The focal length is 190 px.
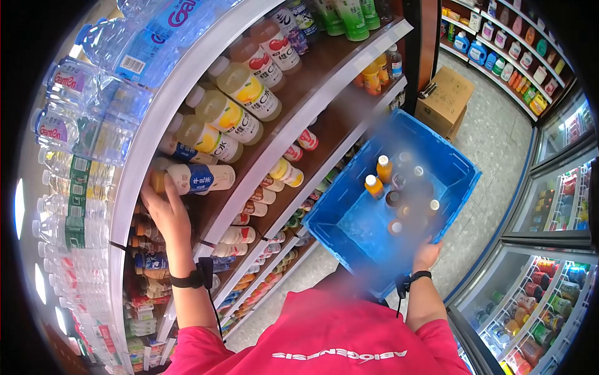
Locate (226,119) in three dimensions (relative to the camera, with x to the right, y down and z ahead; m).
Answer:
(-0.162, -0.164, 0.314)

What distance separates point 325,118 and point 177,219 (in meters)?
0.644

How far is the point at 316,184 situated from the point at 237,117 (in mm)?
441

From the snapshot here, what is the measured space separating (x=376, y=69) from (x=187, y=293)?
0.820m

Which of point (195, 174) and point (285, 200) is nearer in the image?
point (195, 174)

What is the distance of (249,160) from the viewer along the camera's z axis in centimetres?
42.2

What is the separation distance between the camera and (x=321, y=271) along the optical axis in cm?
145.3

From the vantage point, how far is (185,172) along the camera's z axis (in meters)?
0.285

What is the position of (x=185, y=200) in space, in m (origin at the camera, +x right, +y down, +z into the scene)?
(-0.375, -0.014, 0.482)

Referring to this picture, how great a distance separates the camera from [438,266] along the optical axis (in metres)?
1.101

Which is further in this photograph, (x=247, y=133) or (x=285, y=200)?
(x=285, y=200)

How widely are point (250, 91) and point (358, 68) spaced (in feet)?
0.889

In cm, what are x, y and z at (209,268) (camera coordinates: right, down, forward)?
(-22.6, 13.9, 36.7)

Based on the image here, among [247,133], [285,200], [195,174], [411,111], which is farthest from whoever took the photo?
[411,111]

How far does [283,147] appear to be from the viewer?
16.46 inches

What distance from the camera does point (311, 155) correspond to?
0.782 m

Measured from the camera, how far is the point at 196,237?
469mm

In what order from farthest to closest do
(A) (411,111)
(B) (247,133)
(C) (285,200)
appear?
(A) (411,111) → (C) (285,200) → (B) (247,133)

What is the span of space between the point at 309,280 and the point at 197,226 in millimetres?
1228

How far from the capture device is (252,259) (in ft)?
2.538

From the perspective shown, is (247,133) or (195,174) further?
(247,133)

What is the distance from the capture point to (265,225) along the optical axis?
761 millimetres

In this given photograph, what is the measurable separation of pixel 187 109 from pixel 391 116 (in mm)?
692
